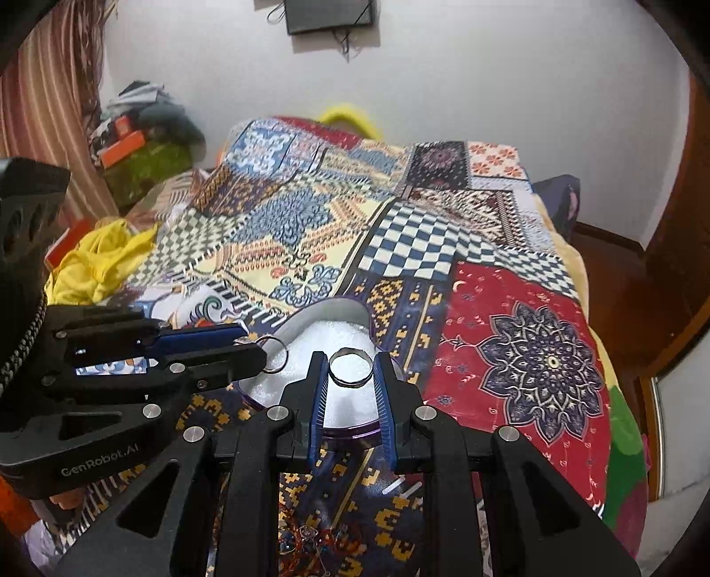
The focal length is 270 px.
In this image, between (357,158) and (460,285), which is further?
(357,158)

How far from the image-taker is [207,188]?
0.463 metres

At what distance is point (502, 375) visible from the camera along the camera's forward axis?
159mm

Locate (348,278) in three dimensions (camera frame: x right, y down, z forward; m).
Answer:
(0.002, -0.013, 0.252)

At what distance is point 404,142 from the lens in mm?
1187

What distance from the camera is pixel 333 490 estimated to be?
0.125 metres

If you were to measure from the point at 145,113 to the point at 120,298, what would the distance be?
144.3 centimetres

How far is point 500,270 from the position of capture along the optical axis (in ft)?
0.774

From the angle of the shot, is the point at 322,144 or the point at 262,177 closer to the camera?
the point at 262,177

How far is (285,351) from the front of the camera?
0.181 metres

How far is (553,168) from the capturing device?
1.010 meters

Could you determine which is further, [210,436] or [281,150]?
[281,150]

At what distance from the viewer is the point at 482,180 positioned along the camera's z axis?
48.5 centimetres

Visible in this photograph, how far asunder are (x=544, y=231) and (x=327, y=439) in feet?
1.389

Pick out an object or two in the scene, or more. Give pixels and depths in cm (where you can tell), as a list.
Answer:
- plain silver band (351, 367)
- heart-shaped purple box (342, 307): 19.6 cm

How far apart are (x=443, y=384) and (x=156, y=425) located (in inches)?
6.36

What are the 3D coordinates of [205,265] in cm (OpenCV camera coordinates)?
(-15.7, -3.1, 27.6)

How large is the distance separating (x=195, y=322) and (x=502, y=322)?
0.255 m
